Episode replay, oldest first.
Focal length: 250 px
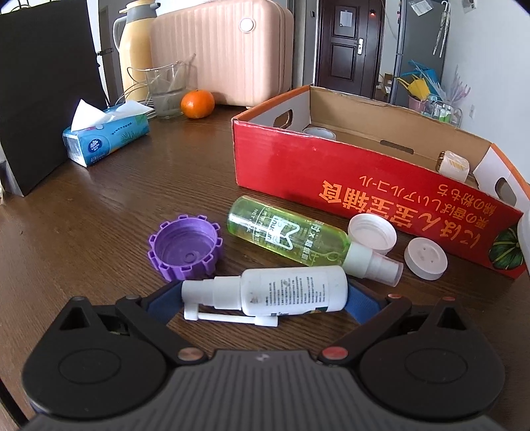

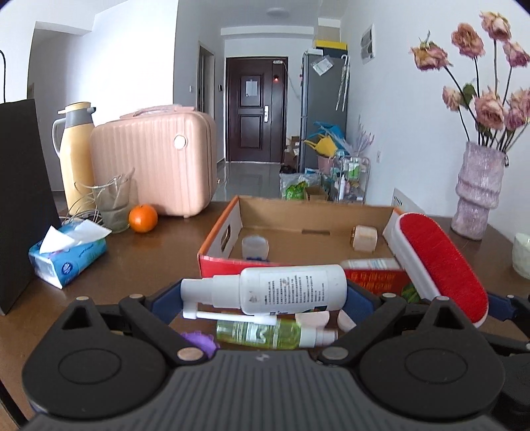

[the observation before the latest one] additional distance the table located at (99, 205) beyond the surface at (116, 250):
0.046 m
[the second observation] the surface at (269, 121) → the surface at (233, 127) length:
0.730 m
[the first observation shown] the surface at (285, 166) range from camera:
0.209 m
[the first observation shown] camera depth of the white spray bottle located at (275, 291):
0.131 m
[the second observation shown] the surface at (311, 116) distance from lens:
2.815 m
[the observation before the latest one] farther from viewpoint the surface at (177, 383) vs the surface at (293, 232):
The surface at (293, 232)
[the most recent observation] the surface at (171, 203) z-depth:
0.529 m
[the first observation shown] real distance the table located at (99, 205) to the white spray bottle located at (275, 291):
0.220 m
